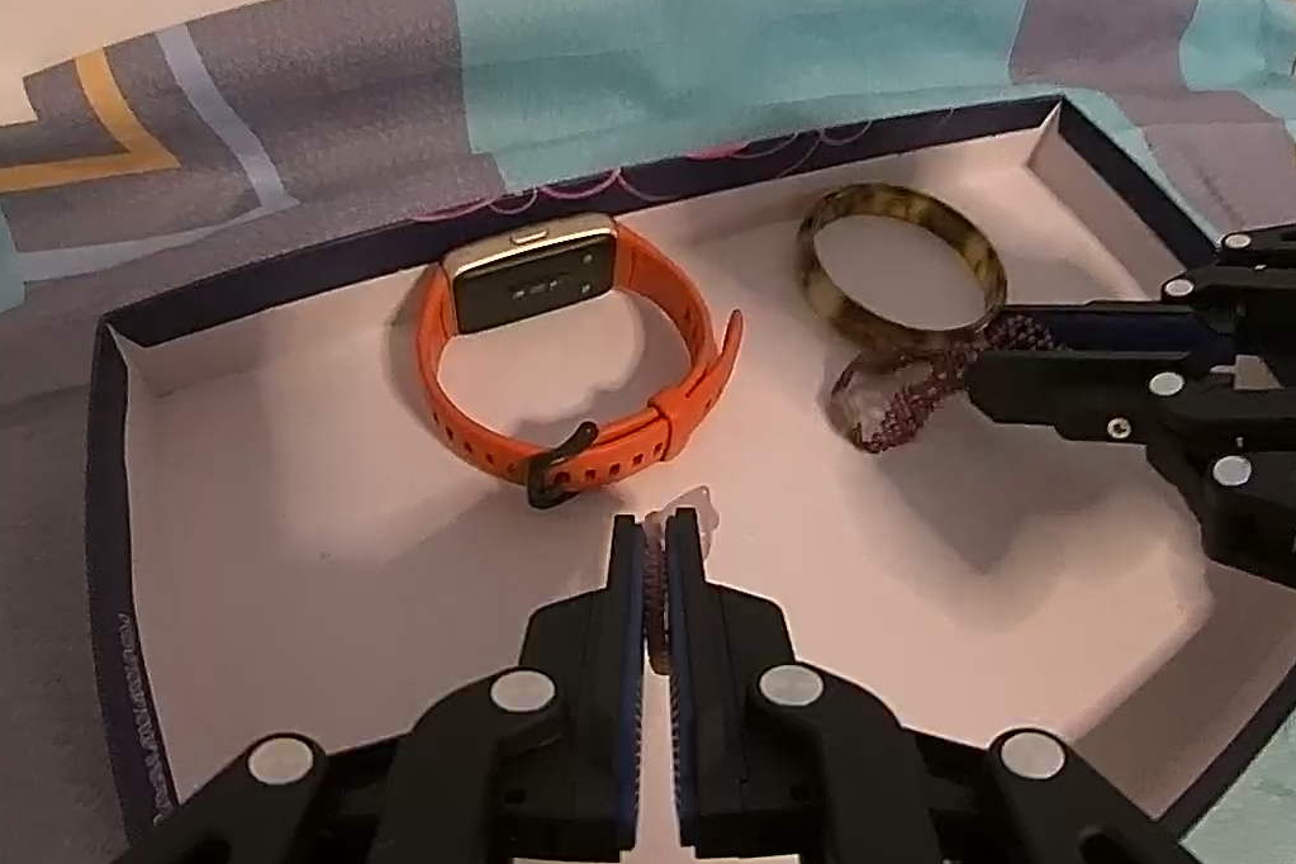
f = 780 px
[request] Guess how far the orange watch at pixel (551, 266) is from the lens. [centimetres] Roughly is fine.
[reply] Around 18 cm.
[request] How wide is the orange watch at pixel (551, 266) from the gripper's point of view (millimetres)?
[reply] Around 68 mm.
